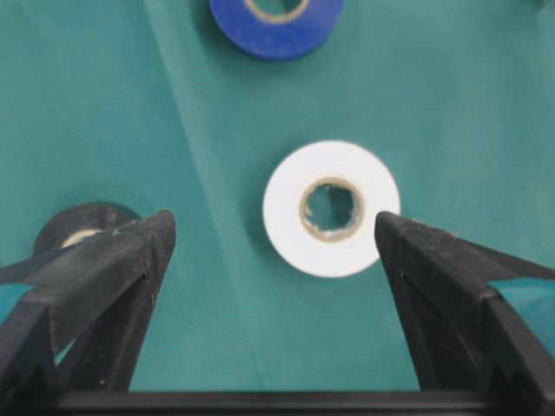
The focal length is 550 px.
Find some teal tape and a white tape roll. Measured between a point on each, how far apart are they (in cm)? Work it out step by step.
Teal tape: pixel (531, 296), depth ≈ 9.4 cm
White tape roll: pixel (338, 253), depth ≈ 31.5 cm
Difference in the image plane ≈ 1.3 cm
Depth difference = 31.5 - 9.4 = 22.1 cm
Total distance = √(difference in the image plane² + depth difference²) = √(1.3² + 22.1²) = 22.1 cm
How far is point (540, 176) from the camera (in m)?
0.329
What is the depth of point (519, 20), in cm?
32.3
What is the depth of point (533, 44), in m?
0.324
